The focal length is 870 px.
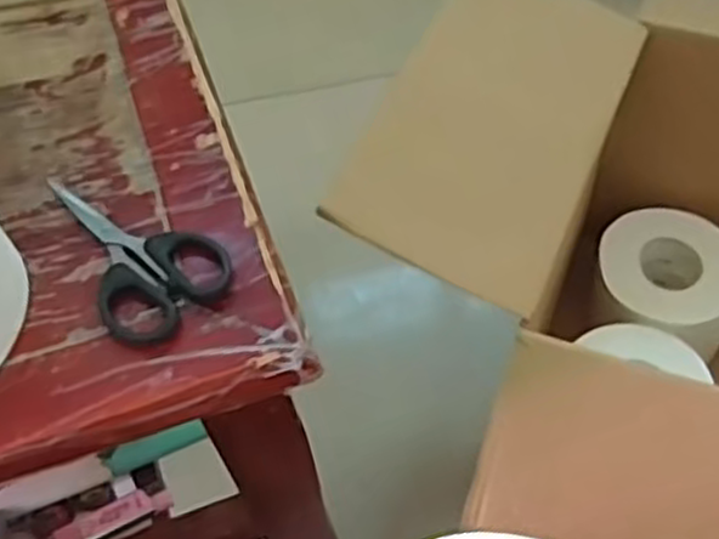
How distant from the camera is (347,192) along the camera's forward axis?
0.567 meters

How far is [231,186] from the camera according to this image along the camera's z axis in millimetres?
480

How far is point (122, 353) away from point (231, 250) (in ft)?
0.249

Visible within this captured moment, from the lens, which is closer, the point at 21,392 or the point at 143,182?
the point at 21,392

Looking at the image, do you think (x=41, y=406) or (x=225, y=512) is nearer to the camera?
(x=41, y=406)

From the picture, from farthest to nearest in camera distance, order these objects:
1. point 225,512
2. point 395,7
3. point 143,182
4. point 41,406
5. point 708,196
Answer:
point 395,7 → point 708,196 → point 225,512 → point 143,182 → point 41,406

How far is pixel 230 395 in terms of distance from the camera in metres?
0.421

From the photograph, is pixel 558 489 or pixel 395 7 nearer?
pixel 558 489

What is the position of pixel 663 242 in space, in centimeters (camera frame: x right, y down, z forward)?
(27.8, -2.5, 78.7)

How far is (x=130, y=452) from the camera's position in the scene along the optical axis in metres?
0.622

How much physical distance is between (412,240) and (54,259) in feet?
0.720

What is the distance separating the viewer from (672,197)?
80.3 centimetres

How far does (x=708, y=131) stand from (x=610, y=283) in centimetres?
15.7

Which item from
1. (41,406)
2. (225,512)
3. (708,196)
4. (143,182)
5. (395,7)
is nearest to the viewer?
(41,406)

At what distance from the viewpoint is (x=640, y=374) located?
1.702ft

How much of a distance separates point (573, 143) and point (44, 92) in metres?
0.350

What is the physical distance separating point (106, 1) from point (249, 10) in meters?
0.507

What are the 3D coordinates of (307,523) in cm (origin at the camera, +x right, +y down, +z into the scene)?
(-3.7, 18.4, 63.2)

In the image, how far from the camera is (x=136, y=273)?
1.443 ft

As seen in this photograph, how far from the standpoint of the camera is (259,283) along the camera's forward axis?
0.440 m

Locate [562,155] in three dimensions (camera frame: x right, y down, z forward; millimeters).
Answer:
(142, -79, 604)

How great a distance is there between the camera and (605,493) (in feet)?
1.708

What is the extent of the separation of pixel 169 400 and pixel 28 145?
0.632ft
